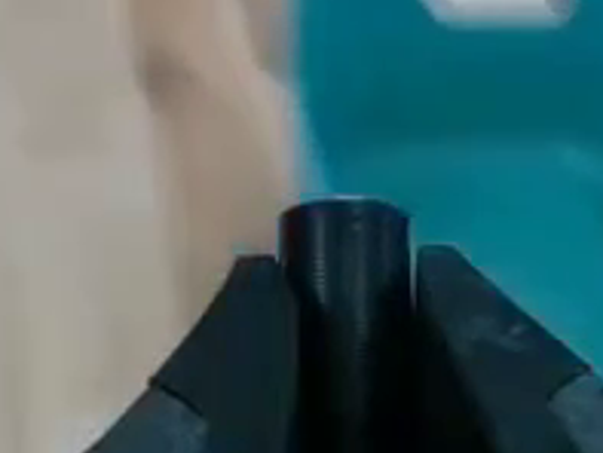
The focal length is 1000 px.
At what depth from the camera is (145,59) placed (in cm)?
35.5

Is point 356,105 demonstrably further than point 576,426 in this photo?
Yes

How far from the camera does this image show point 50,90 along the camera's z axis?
33.7 cm

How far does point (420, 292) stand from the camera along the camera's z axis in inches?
3.78

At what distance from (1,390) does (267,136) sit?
0.128 m

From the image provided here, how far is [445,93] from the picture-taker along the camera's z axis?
322 mm

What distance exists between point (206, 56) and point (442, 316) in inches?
11.22

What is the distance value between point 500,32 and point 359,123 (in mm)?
52

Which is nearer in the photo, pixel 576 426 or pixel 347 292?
pixel 576 426

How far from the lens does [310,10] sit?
27.4 centimetres

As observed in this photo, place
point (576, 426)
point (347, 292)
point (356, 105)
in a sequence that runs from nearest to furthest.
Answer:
point (576, 426) < point (347, 292) < point (356, 105)

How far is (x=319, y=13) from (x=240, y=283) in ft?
0.629

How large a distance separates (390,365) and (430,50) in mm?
233

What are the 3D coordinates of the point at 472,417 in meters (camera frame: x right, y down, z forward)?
(0.012, 0.013, 0.073)

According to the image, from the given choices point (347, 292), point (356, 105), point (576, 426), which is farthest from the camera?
point (356, 105)

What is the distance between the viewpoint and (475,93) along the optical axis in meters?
0.325

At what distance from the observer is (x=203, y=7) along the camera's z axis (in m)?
0.383

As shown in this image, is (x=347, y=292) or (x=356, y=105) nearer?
(x=347, y=292)

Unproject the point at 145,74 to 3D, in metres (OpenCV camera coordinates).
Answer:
(-0.056, -0.055, 0.350)

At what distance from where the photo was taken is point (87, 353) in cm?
26.7

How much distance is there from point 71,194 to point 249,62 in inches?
3.65

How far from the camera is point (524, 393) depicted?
0.076 metres

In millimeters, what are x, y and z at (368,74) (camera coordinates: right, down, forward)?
(20, -47, 309)
